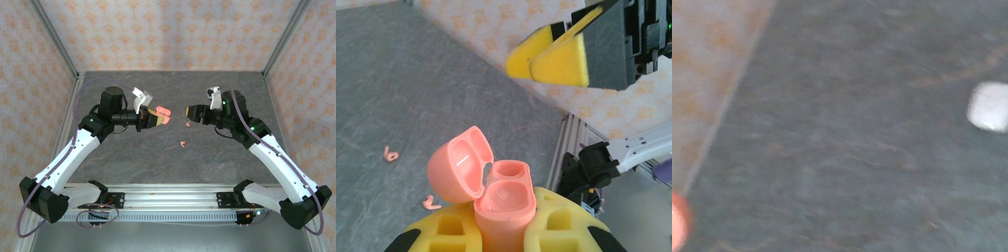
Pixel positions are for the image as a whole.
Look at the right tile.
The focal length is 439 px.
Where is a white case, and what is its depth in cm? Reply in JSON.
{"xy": [996, 106], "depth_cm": 40.4}
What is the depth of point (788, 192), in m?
0.565
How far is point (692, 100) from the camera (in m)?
0.795
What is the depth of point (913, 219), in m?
0.435
